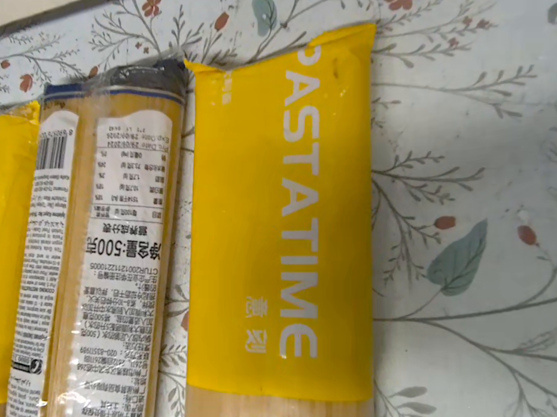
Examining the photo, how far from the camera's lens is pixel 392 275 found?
0.180 m

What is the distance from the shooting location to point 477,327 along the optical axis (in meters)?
0.168

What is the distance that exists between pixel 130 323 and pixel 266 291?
7.3 cm

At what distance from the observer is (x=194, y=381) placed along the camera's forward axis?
0.171m

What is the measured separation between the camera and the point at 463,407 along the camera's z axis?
0.164 m

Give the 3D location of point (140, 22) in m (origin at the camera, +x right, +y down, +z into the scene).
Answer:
(-0.081, -0.101, 0.240)

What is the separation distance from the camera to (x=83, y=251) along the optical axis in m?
0.194

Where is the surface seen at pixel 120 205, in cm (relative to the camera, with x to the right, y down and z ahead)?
(-7.9, -0.1, 19.6)

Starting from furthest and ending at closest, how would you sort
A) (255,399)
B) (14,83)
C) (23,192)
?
(14,83) → (23,192) → (255,399)

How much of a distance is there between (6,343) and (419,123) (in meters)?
0.233

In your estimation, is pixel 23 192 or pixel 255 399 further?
pixel 23 192

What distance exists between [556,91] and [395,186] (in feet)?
0.237

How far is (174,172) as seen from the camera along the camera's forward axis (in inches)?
8.09

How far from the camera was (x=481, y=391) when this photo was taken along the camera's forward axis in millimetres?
163

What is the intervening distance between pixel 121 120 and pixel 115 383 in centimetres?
12.1

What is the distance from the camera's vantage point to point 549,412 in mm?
156

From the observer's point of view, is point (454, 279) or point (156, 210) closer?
point (454, 279)

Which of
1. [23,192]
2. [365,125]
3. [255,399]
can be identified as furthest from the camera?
[23,192]

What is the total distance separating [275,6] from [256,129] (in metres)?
0.076

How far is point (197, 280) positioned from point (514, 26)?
174 mm

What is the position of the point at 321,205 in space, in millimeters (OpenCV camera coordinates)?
(17, 0, 167)

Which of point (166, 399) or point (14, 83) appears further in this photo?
point (14, 83)

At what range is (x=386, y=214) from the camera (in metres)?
0.186
